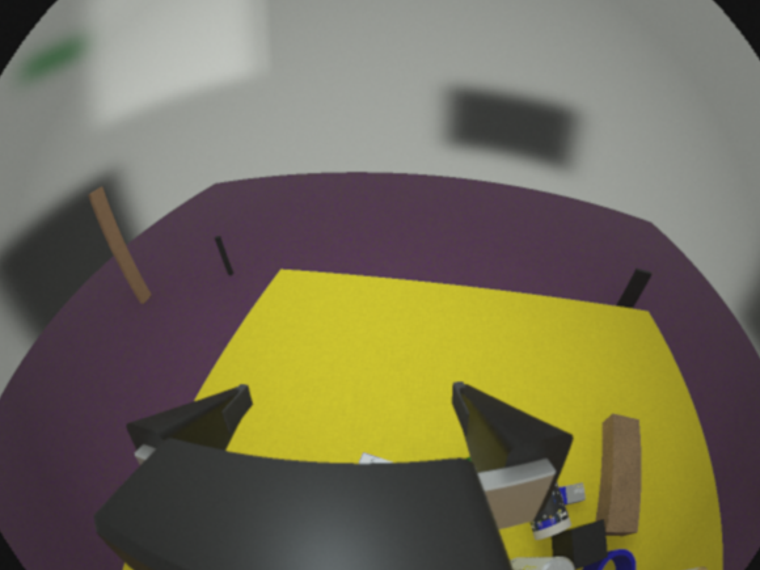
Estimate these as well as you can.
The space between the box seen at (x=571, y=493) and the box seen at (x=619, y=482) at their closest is 5 cm.
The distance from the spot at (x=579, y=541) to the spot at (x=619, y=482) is 15 cm.
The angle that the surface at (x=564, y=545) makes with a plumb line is 0°.
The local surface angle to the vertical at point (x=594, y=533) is 90°.
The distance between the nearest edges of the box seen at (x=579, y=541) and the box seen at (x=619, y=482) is 2 cm.
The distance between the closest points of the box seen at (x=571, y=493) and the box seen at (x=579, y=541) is 5 cm.
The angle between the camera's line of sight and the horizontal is 38°.
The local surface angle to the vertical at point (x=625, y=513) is 90°.
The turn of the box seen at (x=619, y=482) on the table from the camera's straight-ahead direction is 27°.
